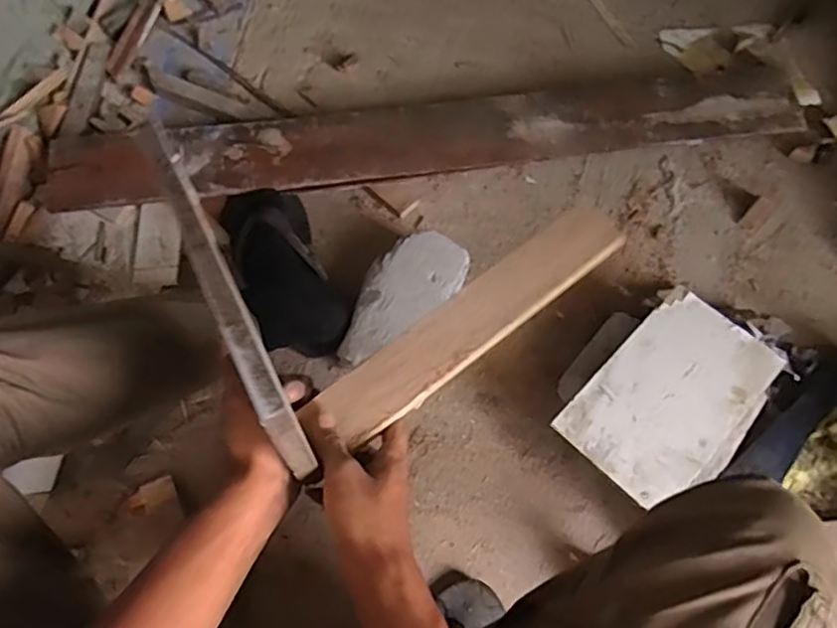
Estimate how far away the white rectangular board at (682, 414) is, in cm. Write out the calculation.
Opposite edges: (742, 328), (608, 477)
Actual span ≈ 22.8 cm
Span in the image = sqrt((742 - 608)^2 + (477 - 328)^2) = 200 px
Focal length ≈ 630 px
Depth = focal length * actual span / span in the image = 630 * 22.8 / 200 = 71.8 cm
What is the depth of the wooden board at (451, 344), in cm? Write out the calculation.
Opposite edges: (336, 425), (613, 220)
Actual span ≈ 29.2 cm
Span in the image = sqrt((613 - 336)^2 + (425 - 220)^2) = 345 px
Depth = focal length * actual span / span in the image = 630 * 29.2 / 345 = 53.3 cm
